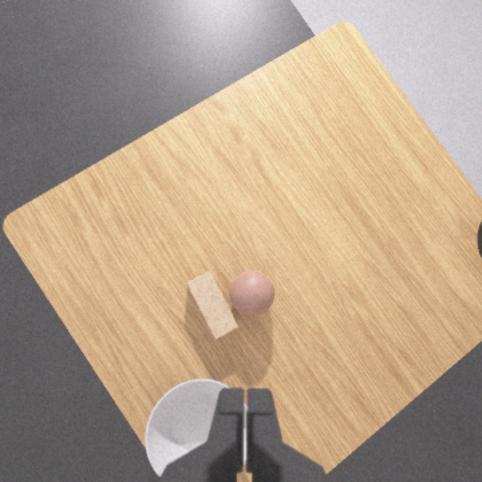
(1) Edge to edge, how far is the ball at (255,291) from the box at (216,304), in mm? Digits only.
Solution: 4
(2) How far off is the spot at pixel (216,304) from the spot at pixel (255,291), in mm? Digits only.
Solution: 41
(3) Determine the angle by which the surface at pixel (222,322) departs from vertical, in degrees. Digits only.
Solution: 90
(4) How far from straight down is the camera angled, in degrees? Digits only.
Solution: 10
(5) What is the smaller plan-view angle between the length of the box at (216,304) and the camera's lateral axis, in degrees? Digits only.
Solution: 62
